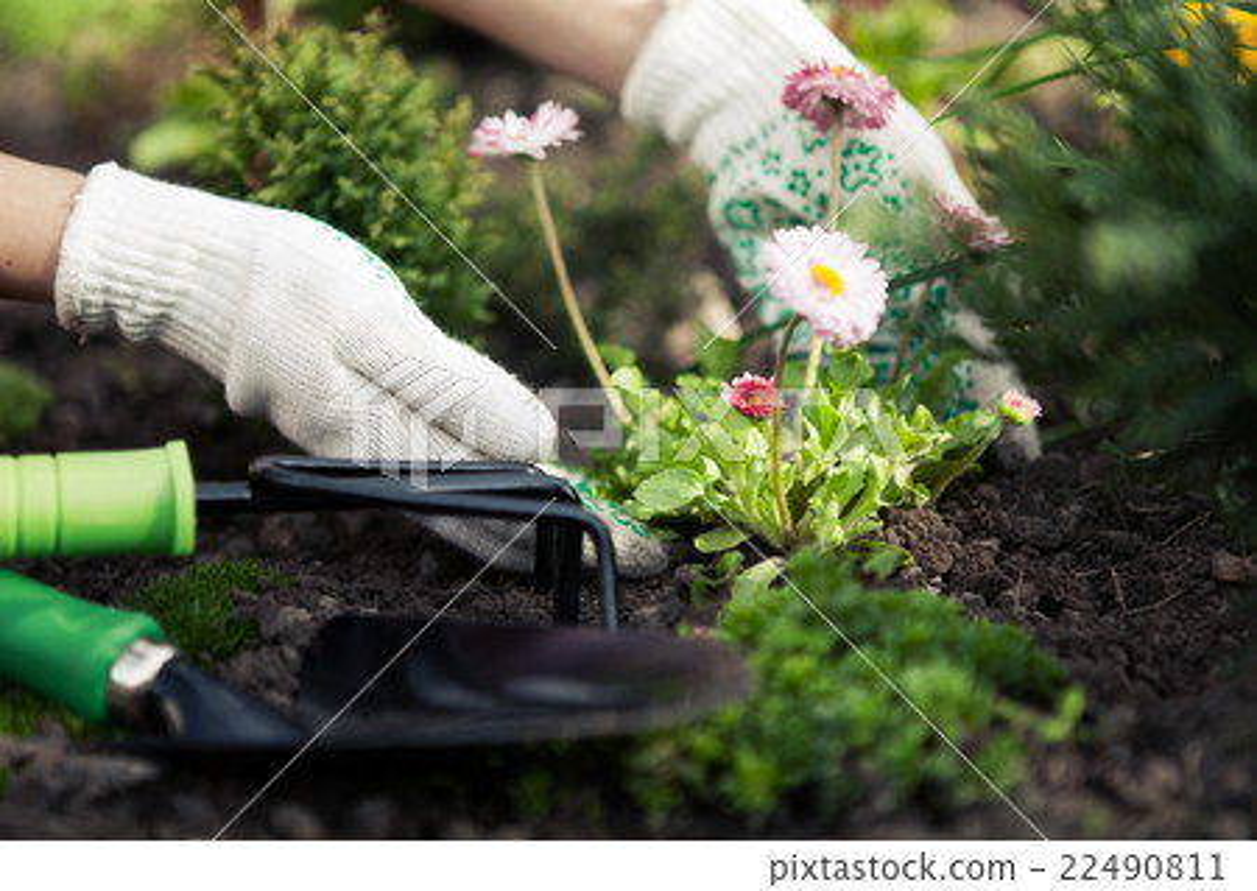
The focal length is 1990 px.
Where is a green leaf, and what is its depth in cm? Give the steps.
Position in the image: (669, 490)
Endpoints: (635, 498), (702, 481)
Size in pixels = √((702 − 635)² + (498 − 481)²) = 69 px
Actual size ≈ 2.2 cm
Depth = focal length × actual size ÷ size in pixels = 1990 × 2.2 ÷ 69 = 63.4 cm
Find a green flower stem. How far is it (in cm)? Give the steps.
Position in the image: (831, 227)
Endpoints: (800, 467), (842, 110)
Size in pixels = √((842 − 800)² + (467 − 110)²) = 359 px
Actual size ≈ 12.0 cm
Depth = focal length × actual size ÷ size in pixels = 1990 × 12.0 ÷ 359 = 66.5 cm
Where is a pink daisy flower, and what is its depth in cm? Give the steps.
Position in the image: (828, 283)
Endpoints: (775, 233), (875, 328)
Size in pixels = √((875 − 775)² + (328 − 233)²) = 138 px
Actual size ≈ 4.1 cm
Depth = focal length × actual size ÷ size in pixels = 1990 × 4.1 ÷ 138 = 59.1 cm
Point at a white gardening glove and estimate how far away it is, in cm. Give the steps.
Position in the image: (297, 333)
Endpoints: (74, 210), (627, 546)
Size in pixels = √((627 − 74)² + (546 − 210)²) = 647 px
Actual size ≈ 21.4 cm
Depth = focal length × actual size ÷ size in pixels = 1990 × 21.4 ÷ 647 = 65.8 cm
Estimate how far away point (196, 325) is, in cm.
67.5
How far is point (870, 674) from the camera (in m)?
0.53
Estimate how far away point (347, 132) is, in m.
0.74
